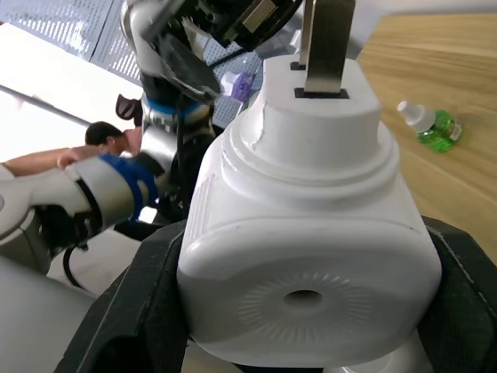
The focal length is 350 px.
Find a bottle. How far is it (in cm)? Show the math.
Location: (439, 132)
Endpoints: (417, 134), (441, 110)
Apparent span = √((441 - 417)² + (134 - 110)²) = 34 px
Physical span ≈ 4.0 cm
Distance from the camera = focal length × physical span / apparent span = 350 × 4.0 / 34 = 41.2 cm
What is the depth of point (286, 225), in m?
0.063
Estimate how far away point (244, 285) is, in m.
0.070
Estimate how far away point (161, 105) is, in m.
0.333
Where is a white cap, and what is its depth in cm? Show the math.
Location: (420, 117)
Endpoints: (402, 102), (431, 127)
Apparent span = √((431 - 402)² + (127 - 102)²) = 38 px
Physical span ≈ 4.8 cm
Distance from the camera = focal length × physical span / apparent span = 350 × 4.8 / 38 = 44.2 cm
